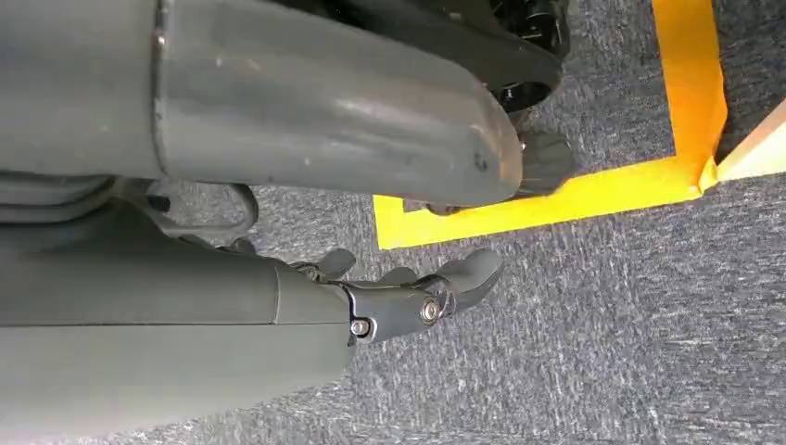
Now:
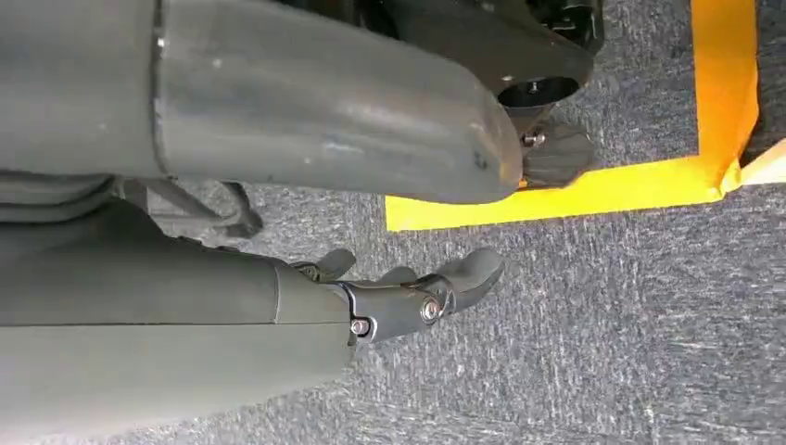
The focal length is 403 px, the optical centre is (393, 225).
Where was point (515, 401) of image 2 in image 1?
[519, 413]
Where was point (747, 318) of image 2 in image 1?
[738, 311]
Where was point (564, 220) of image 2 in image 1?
[552, 226]
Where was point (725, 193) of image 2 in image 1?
[704, 190]
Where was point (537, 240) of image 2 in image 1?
[527, 248]
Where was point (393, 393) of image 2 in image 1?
[395, 414]
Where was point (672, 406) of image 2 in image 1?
[675, 405]
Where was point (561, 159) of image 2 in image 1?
[544, 168]
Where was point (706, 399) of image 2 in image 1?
[707, 395]
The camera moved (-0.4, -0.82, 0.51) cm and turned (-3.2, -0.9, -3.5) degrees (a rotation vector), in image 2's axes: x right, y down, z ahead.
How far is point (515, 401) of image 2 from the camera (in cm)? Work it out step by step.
Same point in image 1: (519, 413)
Lens distortion: small
Without the rotation = (519, 413) rotated by (3.2, 0.9, 3.5) degrees = (512, 394)
Shift in y = 394 − 401 = -7 px, too small to triangulate
Depth ≈ 62.7 cm
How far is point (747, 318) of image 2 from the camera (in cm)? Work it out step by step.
Same point in image 1: (738, 311)
Lens distortion: small
Without the rotation = (738, 311) rotated by (3.2, 0.9, 3.5) degrees = (740, 310)
Shift in y = 310 − 318 = -8 px, too small to triangulate
Depth ≈ 48.6 cm
